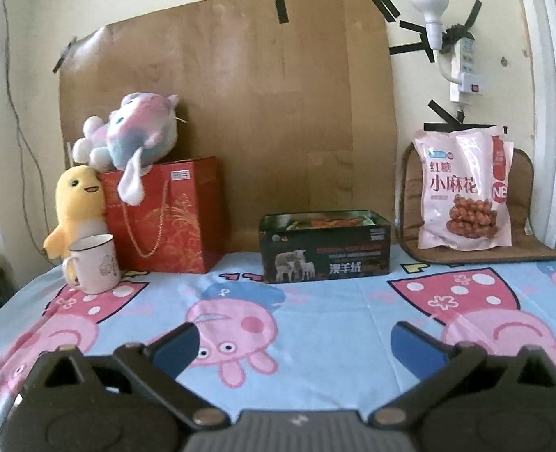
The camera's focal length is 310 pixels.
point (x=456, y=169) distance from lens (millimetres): 503
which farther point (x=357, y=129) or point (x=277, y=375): point (x=357, y=129)
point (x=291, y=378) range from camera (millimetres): 269
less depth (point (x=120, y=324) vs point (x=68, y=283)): point (x=120, y=324)
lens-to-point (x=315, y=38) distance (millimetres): 516
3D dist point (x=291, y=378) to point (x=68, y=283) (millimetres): 450
